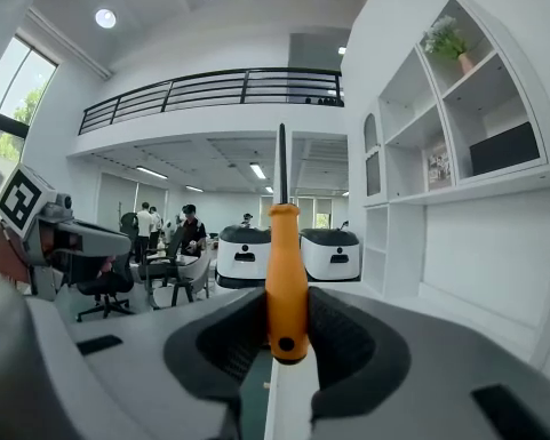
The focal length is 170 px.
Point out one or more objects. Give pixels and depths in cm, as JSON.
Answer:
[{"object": "screwdriver", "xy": [286, 271], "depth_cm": 10.2}]

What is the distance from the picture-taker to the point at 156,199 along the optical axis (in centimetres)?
528.2

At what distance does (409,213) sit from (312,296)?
926 mm

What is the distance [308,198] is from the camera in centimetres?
535.7

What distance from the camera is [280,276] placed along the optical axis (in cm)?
10.2

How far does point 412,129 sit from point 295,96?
2303mm

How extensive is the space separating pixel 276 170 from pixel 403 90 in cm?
164.5

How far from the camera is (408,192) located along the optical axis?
28.87 inches

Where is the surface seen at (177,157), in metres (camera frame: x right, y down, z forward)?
(-2.207, -1.367, 3.460)

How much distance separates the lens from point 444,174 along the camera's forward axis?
51.1cm

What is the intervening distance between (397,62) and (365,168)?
2.830ft

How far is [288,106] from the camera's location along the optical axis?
6.829ft

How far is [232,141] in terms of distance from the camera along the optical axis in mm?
2854

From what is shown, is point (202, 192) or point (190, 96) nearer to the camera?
point (190, 96)

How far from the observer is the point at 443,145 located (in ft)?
1.63

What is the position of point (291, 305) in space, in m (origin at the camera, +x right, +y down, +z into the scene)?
(0.009, 0.052, 0.099)

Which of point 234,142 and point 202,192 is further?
point 202,192

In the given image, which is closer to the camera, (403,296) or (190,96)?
(403,296)
